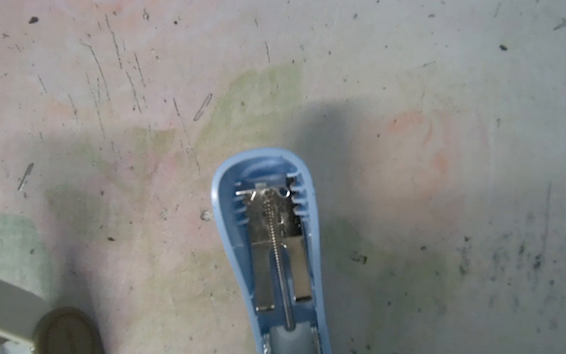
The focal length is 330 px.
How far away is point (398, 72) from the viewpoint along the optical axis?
0.412 ft

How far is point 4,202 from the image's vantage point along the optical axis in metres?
0.147

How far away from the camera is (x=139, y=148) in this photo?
0.140m

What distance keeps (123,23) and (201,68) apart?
0.145ft

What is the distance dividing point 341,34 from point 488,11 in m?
0.053

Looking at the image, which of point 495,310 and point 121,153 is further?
point 121,153

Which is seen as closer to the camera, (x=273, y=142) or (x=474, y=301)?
(x=474, y=301)

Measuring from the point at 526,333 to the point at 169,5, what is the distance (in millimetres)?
180

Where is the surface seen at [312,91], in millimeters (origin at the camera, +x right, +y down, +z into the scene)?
(12, -30, 130)

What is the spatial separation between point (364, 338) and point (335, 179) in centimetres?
5.4

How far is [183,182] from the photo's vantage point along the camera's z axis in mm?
133

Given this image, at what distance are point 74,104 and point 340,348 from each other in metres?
0.146

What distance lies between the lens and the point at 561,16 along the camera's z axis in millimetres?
119

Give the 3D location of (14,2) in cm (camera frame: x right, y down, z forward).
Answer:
(-12.8, -7.7, 16.8)

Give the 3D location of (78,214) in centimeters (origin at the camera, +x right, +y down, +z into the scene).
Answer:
(-8.6, 1.6, 13.9)

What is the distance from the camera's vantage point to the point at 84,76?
0.152m

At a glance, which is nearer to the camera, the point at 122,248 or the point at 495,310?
the point at 495,310

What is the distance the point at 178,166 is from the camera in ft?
0.443

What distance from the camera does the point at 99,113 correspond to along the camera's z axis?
0.482 feet

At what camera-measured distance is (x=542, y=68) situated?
117mm

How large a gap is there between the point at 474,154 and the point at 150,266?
0.128 metres
